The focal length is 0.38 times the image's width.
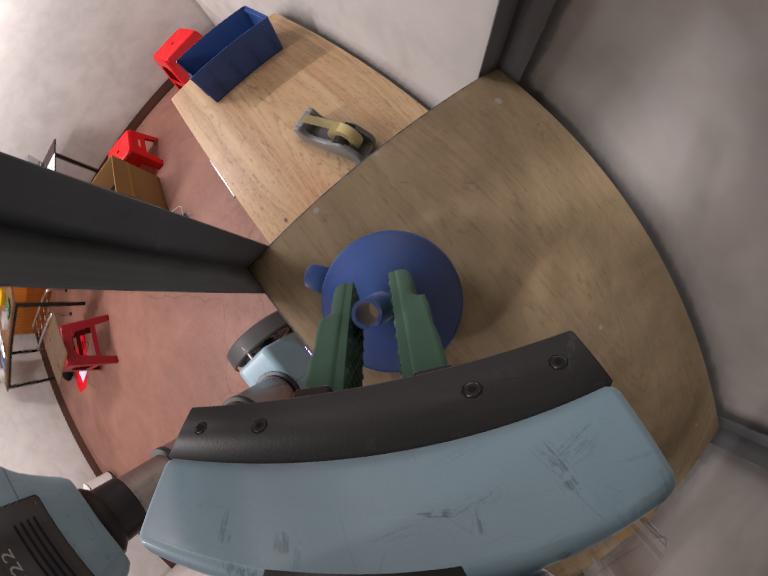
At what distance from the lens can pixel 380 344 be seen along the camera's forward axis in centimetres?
18.8

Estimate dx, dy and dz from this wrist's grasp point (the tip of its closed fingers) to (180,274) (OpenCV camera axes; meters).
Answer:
(-0.146, -0.013, 0.025)

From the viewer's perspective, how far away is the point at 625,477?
0.028 m

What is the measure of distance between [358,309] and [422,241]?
0.394ft

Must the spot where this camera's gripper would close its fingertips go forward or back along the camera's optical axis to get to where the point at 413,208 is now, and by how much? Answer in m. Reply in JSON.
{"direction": "forward", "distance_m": 0.127}

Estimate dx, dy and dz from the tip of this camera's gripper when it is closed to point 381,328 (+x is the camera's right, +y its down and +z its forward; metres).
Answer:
(0.003, 0.021, 0.017)

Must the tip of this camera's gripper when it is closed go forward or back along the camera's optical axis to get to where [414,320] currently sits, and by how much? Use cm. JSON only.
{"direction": "back", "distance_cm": 4.8}

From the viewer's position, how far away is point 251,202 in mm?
541

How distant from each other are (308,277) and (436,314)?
4.44 inches

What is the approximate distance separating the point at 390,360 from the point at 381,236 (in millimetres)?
95

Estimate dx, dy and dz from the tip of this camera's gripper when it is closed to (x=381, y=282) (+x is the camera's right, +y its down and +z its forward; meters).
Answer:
(0.003, -0.006, 0.018)

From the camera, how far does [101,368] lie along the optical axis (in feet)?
4.940

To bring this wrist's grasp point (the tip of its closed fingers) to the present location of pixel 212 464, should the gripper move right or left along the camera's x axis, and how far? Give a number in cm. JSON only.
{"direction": "left", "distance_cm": 3.6}

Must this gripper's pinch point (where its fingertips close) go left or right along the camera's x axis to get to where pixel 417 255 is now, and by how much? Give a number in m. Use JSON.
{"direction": "right", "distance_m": 0.028}

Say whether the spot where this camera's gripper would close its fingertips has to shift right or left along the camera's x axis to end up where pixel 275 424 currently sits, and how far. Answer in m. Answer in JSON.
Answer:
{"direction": "left", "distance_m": 0.021}

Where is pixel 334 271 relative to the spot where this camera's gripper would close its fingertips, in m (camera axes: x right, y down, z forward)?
(-0.034, -0.015, 0.071)

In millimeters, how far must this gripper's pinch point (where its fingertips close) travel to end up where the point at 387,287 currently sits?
16

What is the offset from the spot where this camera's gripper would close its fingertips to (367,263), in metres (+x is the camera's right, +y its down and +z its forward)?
(-0.007, -0.019, 0.042)

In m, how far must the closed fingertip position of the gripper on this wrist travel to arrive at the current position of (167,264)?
0.154

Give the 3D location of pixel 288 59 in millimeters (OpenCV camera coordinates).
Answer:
(-242, -579, 549)
